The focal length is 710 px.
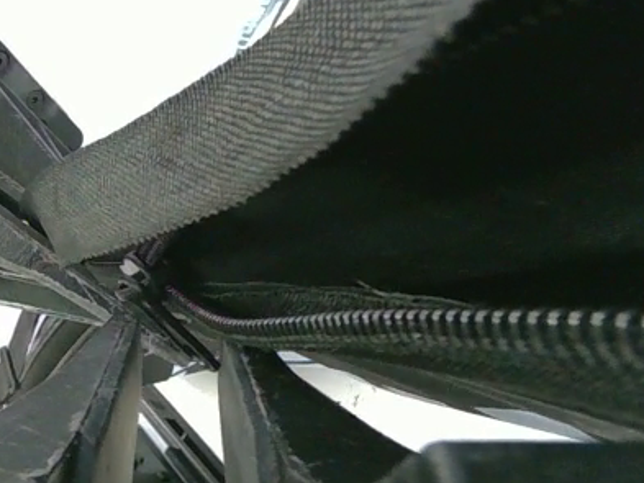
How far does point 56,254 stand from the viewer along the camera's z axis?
0.151 m

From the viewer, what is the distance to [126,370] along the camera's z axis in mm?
109

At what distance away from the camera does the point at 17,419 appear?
83mm

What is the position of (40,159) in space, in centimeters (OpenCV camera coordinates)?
(-6.6, -1.9, 15.9)

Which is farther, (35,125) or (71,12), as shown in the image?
(71,12)

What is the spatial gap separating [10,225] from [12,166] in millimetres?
14

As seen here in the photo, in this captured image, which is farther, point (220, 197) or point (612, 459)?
point (220, 197)

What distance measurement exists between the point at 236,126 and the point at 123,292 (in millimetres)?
75

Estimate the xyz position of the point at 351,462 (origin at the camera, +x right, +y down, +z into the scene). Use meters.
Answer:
(0.003, 0.023, 0.074)

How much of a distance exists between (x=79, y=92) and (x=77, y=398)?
0.681 meters

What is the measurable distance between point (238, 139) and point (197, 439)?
0.528 m

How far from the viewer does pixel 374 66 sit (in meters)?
0.085

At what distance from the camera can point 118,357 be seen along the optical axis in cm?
11.0

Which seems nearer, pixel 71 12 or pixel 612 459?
pixel 612 459

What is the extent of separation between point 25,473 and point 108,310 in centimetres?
10.1

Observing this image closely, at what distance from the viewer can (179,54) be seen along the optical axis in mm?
761

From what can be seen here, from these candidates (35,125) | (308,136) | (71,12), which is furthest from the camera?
(71,12)

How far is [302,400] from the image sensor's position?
3.81 inches

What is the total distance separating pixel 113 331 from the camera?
0.410ft

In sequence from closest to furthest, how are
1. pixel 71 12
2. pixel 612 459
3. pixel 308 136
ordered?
pixel 612 459 < pixel 308 136 < pixel 71 12

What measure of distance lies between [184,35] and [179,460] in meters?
0.442

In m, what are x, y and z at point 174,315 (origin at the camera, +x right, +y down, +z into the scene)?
(-0.035, 0.017, 0.165)

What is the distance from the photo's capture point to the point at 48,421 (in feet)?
0.272
